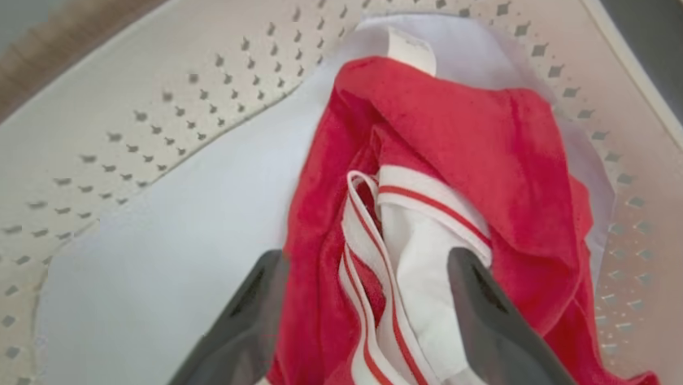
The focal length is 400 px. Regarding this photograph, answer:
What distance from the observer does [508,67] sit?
0.625ft

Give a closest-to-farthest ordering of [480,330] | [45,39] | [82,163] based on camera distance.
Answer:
[480,330], [45,39], [82,163]

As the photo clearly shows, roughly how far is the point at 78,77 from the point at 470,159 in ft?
0.464

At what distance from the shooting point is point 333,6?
0.188 m

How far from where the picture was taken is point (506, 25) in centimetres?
17.9

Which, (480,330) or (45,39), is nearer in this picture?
(480,330)

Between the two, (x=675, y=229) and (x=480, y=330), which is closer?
(x=480, y=330)

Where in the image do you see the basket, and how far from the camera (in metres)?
(166, 120), 0.189 metres

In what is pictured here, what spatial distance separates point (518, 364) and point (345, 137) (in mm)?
122

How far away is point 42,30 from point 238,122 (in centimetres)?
9.8

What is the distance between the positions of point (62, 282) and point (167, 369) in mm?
65

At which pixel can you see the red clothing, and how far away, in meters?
[489, 154], 0.145 meters

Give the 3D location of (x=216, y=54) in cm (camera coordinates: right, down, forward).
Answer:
(-5.4, -6.0, 18.0)

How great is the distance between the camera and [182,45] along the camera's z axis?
0.165 meters

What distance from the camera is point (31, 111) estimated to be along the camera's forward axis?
13.8 centimetres

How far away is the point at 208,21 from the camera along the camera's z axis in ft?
0.540

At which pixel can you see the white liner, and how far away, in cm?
(166, 260), 20.2 cm

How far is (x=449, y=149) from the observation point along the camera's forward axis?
14.2 cm

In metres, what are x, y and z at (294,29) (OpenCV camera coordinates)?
(-0.021, -0.075, 0.192)

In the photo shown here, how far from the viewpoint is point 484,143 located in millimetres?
146
